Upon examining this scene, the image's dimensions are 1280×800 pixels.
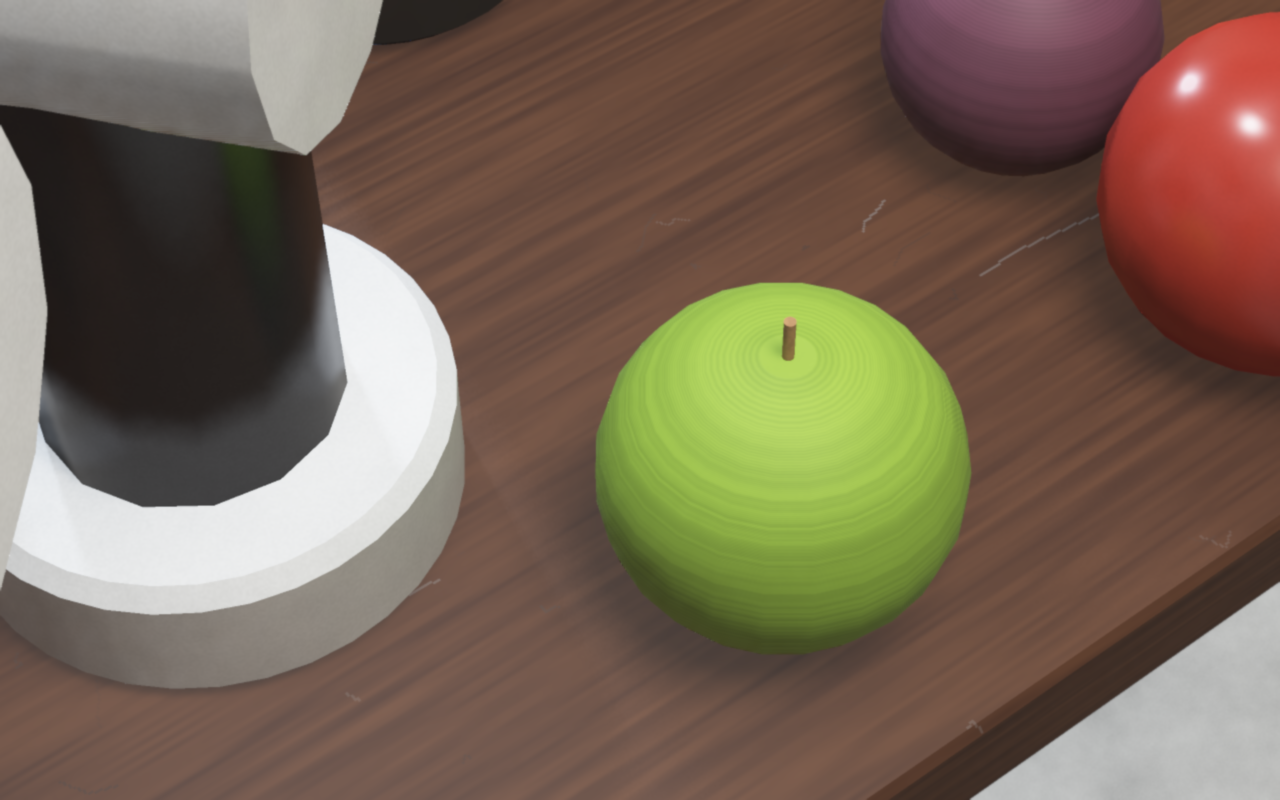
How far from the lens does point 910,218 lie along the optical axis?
0.594 meters

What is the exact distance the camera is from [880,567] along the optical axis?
18.67 inches

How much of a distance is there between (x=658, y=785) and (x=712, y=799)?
11mm

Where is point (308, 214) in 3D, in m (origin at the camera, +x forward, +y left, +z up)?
(0.469, 0.063, 0.035)

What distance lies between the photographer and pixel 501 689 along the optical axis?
511 millimetres

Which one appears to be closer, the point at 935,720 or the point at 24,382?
the point at 24,382

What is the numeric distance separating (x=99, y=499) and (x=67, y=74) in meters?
0.131

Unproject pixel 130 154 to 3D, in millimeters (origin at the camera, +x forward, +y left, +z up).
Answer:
(420, 87, 42)

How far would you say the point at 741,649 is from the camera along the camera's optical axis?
49.9 centimetres

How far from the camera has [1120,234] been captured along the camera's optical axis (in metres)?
0.537

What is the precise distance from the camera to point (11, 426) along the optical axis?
308 mm

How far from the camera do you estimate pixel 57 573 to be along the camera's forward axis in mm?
488

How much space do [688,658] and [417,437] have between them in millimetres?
73

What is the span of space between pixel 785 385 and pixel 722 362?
0.045 ft

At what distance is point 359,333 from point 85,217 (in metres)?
0.103

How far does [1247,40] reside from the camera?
20.75 inches

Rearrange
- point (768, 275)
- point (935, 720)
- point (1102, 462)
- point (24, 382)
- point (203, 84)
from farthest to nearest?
point (768, 275) → point (1102, 462) → point (935, 720) → point (203, 84) → point (24, 382)

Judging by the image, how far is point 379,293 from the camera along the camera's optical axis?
1.751 feet

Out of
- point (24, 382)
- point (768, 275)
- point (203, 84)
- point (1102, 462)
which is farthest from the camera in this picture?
point (768, 275)

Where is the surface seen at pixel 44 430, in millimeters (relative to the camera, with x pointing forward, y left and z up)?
(503, 122, -6)

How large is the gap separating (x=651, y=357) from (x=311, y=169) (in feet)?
0.251

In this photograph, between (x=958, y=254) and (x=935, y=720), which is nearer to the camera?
(x=935, y=720)
